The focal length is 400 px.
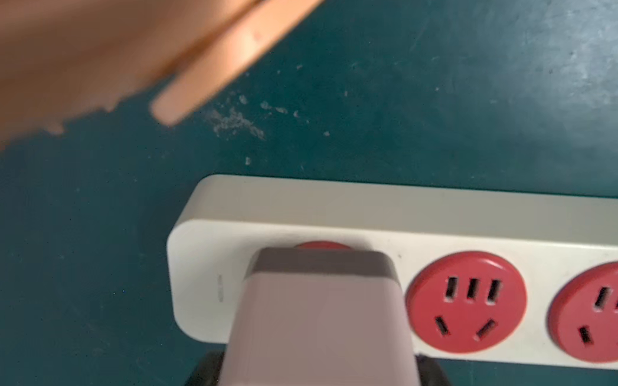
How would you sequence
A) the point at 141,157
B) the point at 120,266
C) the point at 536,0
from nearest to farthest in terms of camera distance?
the point at 536,0, the point at 141,157, the point at 120,266

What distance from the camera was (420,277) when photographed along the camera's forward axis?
117 mm

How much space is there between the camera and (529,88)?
0.119 m

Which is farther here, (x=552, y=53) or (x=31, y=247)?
(x=31, y=247)

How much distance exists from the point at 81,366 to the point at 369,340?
0.156m

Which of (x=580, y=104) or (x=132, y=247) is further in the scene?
(x=132, y=247)

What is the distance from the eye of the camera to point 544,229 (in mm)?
115

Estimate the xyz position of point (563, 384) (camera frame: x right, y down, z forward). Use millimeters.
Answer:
(111, 77, 177)

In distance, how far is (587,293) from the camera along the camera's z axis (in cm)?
11.5

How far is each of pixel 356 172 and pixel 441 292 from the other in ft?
0.144

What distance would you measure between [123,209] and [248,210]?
0.186 ft

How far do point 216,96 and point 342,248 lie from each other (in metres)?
0.059

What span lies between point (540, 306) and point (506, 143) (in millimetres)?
48

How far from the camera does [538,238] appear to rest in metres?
0.112

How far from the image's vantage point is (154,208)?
14.5cm

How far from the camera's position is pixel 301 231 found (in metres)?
0.112

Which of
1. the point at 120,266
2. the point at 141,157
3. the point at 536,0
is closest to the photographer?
the point at 536,0

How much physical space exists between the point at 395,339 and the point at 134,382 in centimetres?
15.0

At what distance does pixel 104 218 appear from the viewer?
14.8cm

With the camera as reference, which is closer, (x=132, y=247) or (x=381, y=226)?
(x=381, y=226)

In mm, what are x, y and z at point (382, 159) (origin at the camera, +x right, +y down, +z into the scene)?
(25, -11, 132)

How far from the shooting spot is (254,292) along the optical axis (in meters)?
0.093

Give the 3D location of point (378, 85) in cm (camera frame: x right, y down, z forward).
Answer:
(2.2, -3.2, 12.1)
